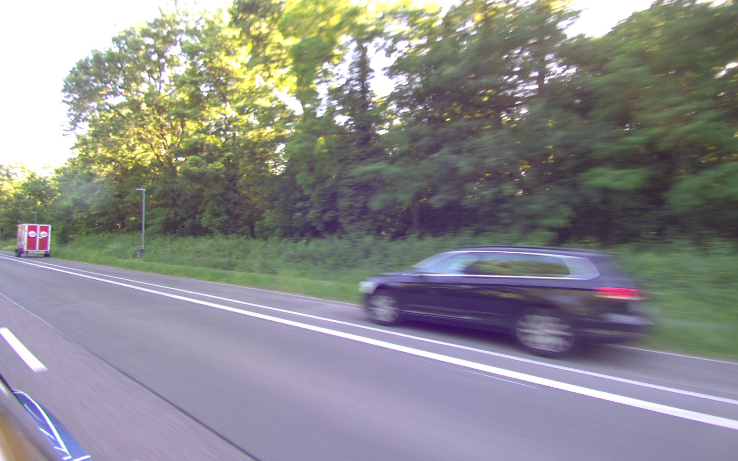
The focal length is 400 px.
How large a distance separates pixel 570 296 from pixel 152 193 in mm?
39110

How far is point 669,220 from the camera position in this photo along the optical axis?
2026cm

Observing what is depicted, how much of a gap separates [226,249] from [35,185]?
71.6 metres

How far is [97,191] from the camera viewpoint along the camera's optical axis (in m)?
45.9

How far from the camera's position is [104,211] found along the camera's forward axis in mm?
43053

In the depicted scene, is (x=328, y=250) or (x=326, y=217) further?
(x=326, y=217)

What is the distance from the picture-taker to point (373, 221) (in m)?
19.3

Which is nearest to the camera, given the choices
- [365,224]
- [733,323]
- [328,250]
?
[733,323]

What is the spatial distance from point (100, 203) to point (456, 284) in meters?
45.5

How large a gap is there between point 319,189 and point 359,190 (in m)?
3.50

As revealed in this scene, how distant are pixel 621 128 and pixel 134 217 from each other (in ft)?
157

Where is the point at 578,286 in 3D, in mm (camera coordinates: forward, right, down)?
(5079, 2660, 698)

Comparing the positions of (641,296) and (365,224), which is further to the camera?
(365,224)

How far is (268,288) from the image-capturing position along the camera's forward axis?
497 inches

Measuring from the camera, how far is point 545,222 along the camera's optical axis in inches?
549

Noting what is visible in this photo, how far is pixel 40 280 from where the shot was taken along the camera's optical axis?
14046 mm

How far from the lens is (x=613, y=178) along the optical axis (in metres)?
12.5

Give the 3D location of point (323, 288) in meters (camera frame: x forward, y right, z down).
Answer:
(11.57, -1.33, 1.63)

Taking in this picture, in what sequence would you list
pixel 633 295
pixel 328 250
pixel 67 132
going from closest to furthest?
pixel 633 295
pixel 328 250
pixel 67 132

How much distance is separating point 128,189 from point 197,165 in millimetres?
17779

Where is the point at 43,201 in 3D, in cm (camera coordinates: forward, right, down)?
(7439, -6170, -529)

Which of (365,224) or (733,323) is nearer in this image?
(733,323)

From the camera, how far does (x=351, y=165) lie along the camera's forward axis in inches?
755
